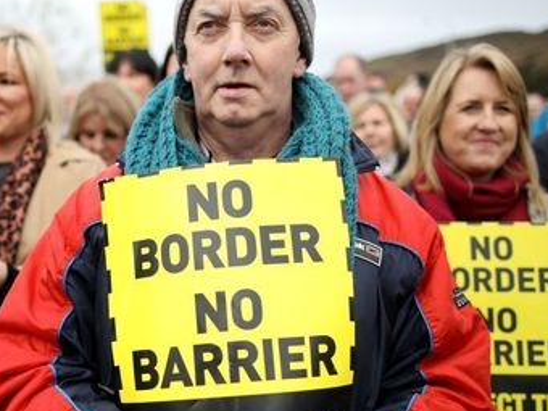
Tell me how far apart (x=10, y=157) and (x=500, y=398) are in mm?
2245

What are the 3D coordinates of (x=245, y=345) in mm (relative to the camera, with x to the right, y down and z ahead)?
(-63, 309, 1531)

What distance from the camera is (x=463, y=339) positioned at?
5.93 ft

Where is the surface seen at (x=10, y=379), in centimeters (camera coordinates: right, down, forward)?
(-62, 41, 160)

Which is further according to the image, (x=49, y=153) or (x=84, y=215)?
(x=49, y=153)

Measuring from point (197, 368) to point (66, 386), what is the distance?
0.34 m

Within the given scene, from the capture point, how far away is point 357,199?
5.89 feet

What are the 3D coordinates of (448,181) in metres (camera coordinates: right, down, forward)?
(0.72, -0.10, 3.00)

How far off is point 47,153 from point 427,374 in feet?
6.38

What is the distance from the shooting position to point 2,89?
2995 mm

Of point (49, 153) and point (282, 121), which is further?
point (49, 153)

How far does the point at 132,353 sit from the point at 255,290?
31 cm

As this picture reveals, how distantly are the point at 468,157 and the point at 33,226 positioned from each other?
5.98 ft

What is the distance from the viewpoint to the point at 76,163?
2951mm

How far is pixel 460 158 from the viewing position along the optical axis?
10.0 feet

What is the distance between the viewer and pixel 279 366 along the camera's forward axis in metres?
1.53

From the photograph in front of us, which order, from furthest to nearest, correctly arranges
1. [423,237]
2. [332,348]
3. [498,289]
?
[498,289] > [423,237] > [332,348]

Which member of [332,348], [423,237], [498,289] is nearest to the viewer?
[332,348]

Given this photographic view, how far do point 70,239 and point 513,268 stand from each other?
169cm

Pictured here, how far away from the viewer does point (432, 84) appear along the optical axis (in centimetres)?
318

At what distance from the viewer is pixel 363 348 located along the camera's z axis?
1704mm

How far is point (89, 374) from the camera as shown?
65.1 inches

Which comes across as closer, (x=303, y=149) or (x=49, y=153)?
(x=303, y=149)
